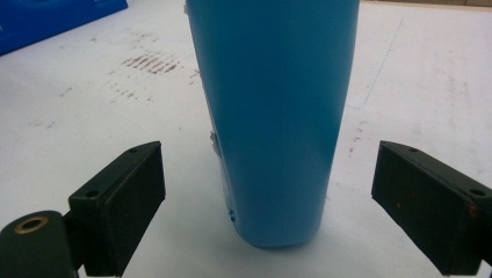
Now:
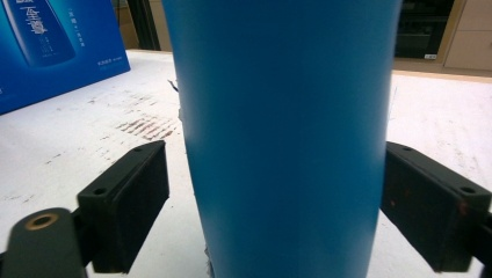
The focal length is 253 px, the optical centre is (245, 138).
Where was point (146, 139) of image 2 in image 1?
[151, 73]
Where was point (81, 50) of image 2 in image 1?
out of view
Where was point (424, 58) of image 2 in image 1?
out of view
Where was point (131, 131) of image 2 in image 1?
[136, 66]
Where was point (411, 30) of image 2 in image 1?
out of view
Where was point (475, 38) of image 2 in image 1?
out of view
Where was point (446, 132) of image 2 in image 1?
[443, 61]
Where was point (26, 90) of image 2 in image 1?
[25, 28]
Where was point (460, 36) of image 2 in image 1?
out of view
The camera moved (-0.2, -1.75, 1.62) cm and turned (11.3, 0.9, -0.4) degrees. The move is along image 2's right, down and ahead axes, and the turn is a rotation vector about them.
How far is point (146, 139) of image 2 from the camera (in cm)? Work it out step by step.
Same point in image 1: (151, 73)
Lens distortion: small
With the camera's turn undone = (151, 73) rotated by (-11.3, -0.9, 0.4) degrees = (150, 123)
Shift in y = 123 - 139 = -16 px
Pixels from centre = 123 - 138 = -15 px
Depth = (focal length * move down - pixels from centre * move ahead) / shift = (253 * (-1.75) - (-15) * 1.62) / (-16) = (-442.75 - (-24.3)) / (-16) = -418.45 / (-16) = 26.2 cm
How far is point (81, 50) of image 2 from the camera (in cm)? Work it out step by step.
Same point in image 1: out of view, so can't triangulate
Depth: about 40.6 cm
